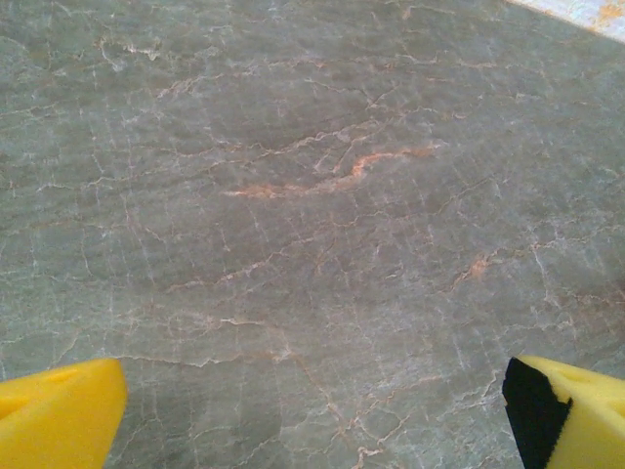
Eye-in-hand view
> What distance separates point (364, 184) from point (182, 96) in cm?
13.9cm
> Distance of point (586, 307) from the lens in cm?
29.8cm
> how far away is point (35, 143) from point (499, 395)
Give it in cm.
31.9cm
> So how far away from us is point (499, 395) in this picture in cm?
24.4cm
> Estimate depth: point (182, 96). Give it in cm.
25.7cm
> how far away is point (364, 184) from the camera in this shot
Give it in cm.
27.6cm
